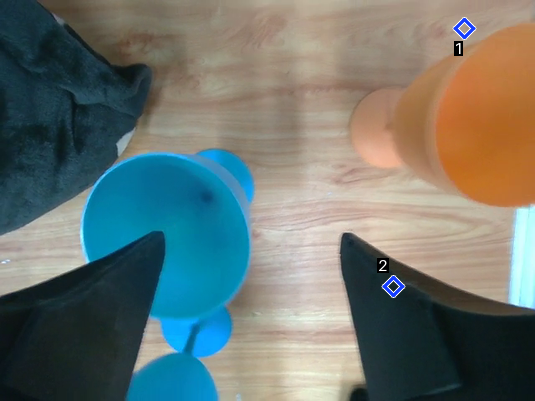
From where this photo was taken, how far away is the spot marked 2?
89 mm
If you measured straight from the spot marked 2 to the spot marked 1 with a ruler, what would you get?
304 mm
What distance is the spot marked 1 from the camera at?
290 mm
